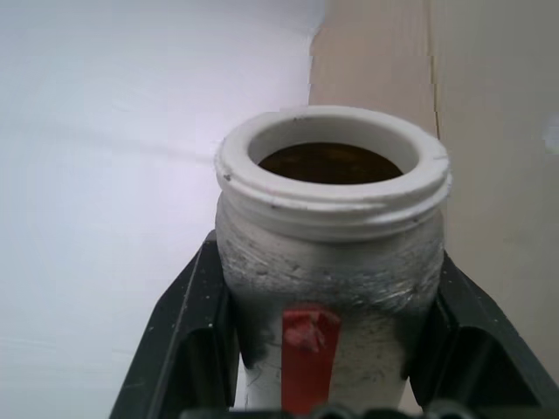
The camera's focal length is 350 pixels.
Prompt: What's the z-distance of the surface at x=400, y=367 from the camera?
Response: about 69 millimetres

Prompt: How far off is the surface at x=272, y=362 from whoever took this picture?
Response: about 68 millimetres

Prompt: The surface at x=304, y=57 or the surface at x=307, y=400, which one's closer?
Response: the surface at x=307, y=400

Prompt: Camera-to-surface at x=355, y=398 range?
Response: about 69 millimetres

